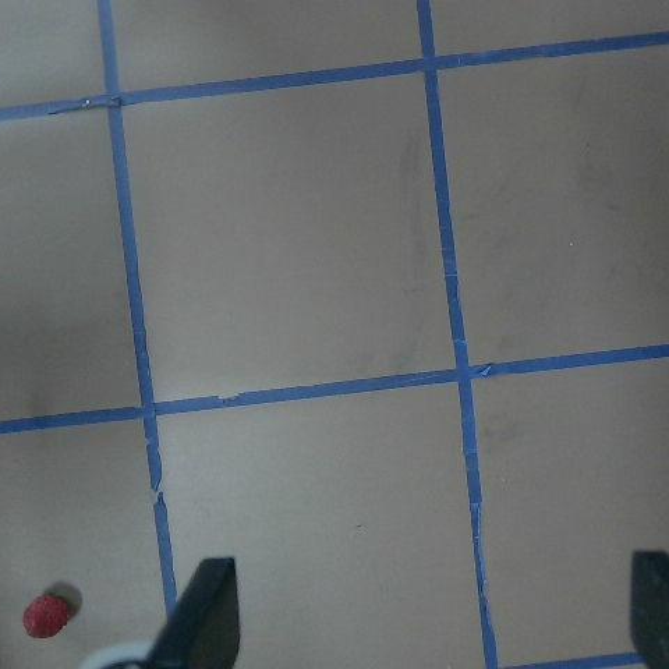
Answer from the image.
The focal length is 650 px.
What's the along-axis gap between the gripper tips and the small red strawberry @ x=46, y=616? Estimated 295 mm.
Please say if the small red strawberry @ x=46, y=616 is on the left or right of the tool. For the small red strawberry @ x=46, y=616, it's left.
